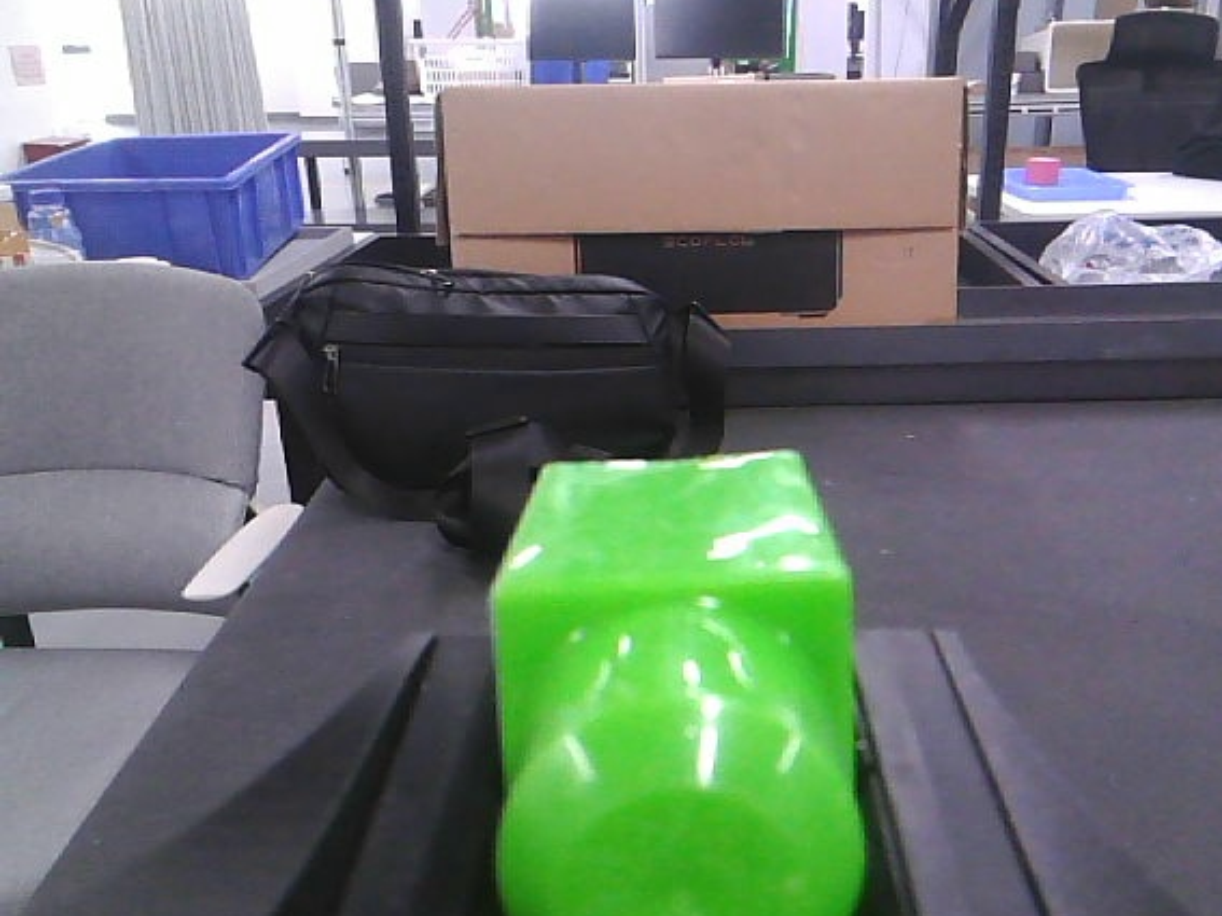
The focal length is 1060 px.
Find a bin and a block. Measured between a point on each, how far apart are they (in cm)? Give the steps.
Bin: at (151, 197), depth ~ 139.0 cm
Block: at (671, 578), depth ~ 8.9 cm
Gap across the image ~ 71.7 cm
Depth gap = 139.0 - 8.9 = 130.1 cm
Distance = sqrt(gap across the image**2 + depth gap**2) = sqrt(71.7**2 + 130.1**2) = 148.5 cm
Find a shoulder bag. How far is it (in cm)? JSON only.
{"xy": [485, 391], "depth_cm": 78.7}
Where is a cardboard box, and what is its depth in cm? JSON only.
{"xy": [701, 188], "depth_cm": 91.2}
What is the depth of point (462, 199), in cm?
91.2
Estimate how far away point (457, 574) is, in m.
0.684
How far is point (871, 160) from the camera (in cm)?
90.9
